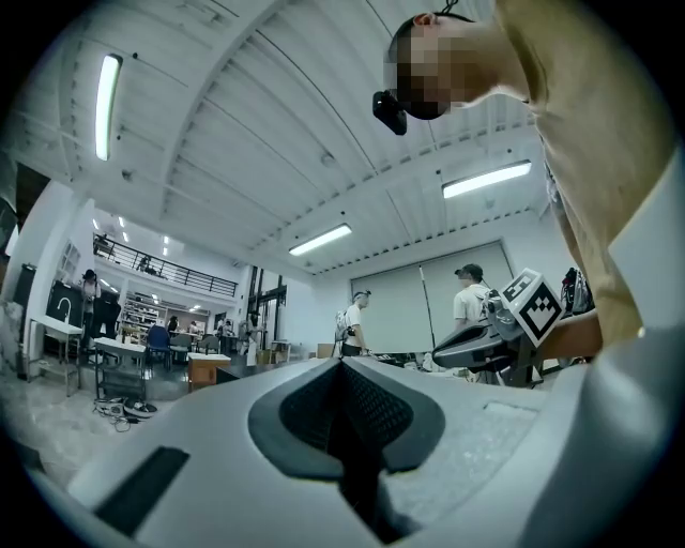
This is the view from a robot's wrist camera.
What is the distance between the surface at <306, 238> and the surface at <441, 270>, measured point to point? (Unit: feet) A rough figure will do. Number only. 10
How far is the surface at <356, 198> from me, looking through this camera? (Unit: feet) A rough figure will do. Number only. 7
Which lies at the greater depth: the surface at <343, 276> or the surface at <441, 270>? surface at <343, 276>
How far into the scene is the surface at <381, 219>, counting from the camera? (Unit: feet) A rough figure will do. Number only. 9
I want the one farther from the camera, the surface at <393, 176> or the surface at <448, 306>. surface at <448, 306>
